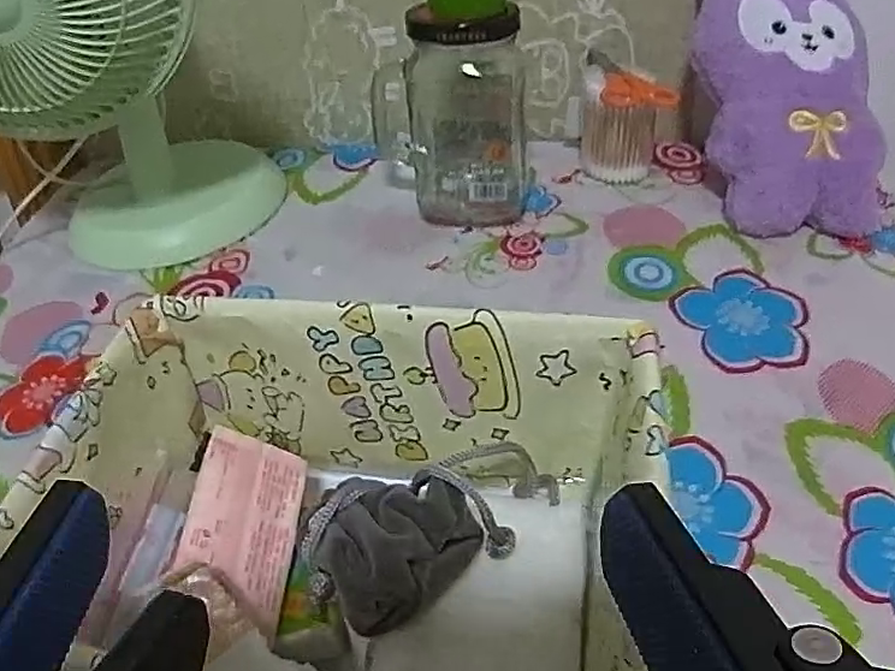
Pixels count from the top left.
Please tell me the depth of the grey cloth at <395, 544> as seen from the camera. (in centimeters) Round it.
Roughly 21 cm.
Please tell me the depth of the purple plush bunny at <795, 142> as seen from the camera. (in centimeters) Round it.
Roughly 40 cm.
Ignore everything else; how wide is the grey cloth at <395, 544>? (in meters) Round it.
Roughly 0.05 m.
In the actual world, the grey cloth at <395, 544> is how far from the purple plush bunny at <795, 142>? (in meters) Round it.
Roughly 0.37 m.
